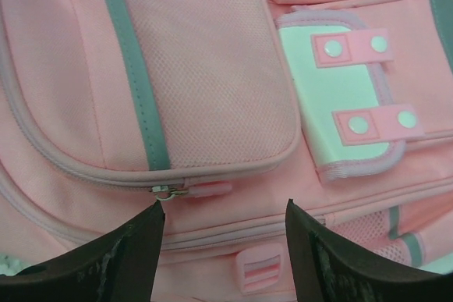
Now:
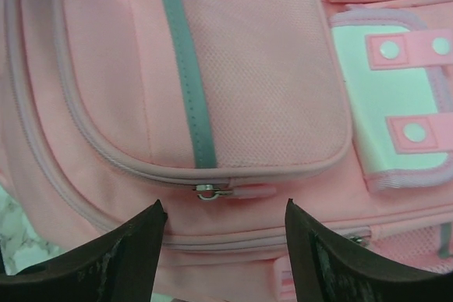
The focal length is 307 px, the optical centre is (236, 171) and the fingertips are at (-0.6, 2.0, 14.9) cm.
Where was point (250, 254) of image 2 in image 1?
[213, 249]
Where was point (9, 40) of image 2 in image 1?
out of view
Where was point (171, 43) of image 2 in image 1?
[118, 49]
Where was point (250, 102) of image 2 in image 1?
[201, 104]
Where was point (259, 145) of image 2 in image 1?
[211, 145]
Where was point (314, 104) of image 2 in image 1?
[265, 103]
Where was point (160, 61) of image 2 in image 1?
[111, 67]
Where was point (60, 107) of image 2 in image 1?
[6, 116]
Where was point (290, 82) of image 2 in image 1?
[241, 82]
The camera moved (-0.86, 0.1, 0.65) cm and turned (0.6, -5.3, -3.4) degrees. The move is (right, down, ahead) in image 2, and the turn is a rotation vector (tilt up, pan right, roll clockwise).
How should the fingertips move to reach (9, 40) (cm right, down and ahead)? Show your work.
Match in image 1: out of view, so can't triangulate
Estimated depth: about 15.5 cm
Right of the camera: about -11.6 cm
Down from the camera: about -6.7 cm
Offset = (right, down, depth) - fingertips = (-11.6, -6.7, 15.5) - (-0.6, 2.0, 14.9) = (-11.0, -8.7, 0.6) cm
Is that point where the fingertips would close? no
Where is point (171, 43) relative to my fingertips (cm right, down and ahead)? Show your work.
Match in image 1: (118, 49)
Lens distortion: small
Corrected for the turn = (118, 49) rotated by (-0.6, 5.3, 3.4) degrees = (157, 50)
Shift in x = 157 - 171 = -14 px
Pixels from centre = 157 - 236 = -79 px
Depth = (focal length * move right - pixels from centre * move ahead) / shift = (307 * (-0.86) - (-79) * 0.65) / (-14) = (-264.02 - (-51.35)) / (-14) = -212.67 / (-14) = 15.2 cm
Right of the camera = (x - centre x) * depth / focal length = (171 - 236) * 15.2 / 307 = -3.2 cm
Down from the camera = (y - centre y) * depth / focal length = (43 - 171) * 15.2 / 307 = -6.3 cm
Offset = (right, down, depth) - fingertips = (-3.2, -6.3, 15.2) - (-0.6, 2.0, 14.9) = (-2.6, -8.3, 0.3) cm
Is that point where the fingertips would close? no
